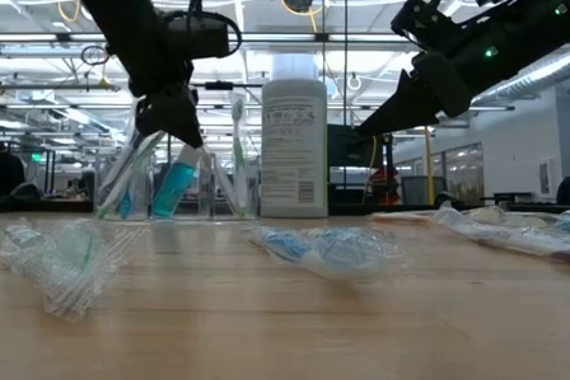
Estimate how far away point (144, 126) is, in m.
0.364
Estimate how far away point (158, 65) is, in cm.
40.4
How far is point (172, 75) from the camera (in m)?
0.415
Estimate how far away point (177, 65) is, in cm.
40.6
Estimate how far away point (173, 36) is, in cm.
39.7
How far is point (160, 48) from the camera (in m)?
0.400
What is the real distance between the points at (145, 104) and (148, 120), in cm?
1.8
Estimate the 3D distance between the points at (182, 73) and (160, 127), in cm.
12.5
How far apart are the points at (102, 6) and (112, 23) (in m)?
0.016
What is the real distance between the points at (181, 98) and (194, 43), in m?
0.071
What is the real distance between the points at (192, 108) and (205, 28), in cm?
9.0
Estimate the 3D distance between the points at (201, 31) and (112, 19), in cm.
8.1
